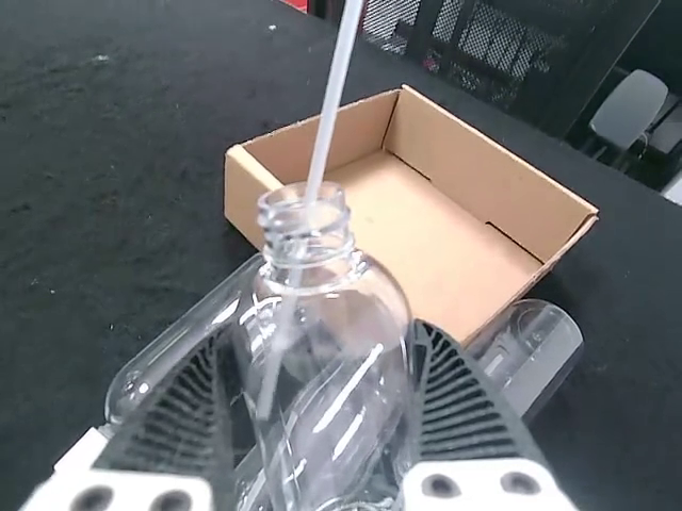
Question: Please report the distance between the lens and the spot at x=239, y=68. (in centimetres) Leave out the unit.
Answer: 40.3

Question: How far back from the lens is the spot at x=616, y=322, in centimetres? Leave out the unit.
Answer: 29.3

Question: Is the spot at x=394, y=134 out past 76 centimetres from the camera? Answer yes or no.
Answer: No.

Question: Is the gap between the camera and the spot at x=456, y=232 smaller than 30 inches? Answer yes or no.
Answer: Yes.

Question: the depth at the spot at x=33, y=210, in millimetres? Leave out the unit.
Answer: 266

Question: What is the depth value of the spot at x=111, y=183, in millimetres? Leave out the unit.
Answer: 289

